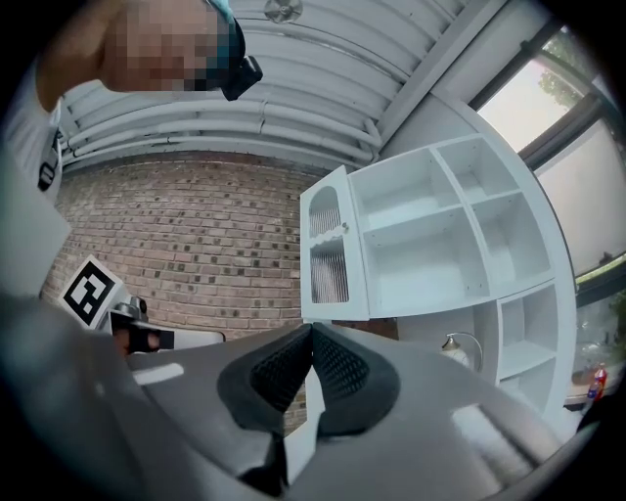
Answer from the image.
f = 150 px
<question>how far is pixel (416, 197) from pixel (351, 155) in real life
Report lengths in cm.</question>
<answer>About 74.6cm, straight-line.</answer>
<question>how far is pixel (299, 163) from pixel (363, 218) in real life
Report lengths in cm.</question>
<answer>About 95.9cm, straight-line.</answer>
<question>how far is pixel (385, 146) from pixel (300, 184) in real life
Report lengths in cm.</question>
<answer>About 97.8cm, straight-line.</answer>
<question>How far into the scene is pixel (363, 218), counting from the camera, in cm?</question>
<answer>Close to 66.0cm.</answer>
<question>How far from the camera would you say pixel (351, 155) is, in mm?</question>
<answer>Roughly 1143mm from the viewpoint.</answer>
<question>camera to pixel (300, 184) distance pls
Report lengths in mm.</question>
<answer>I'd estimate 1173mm.</answer>
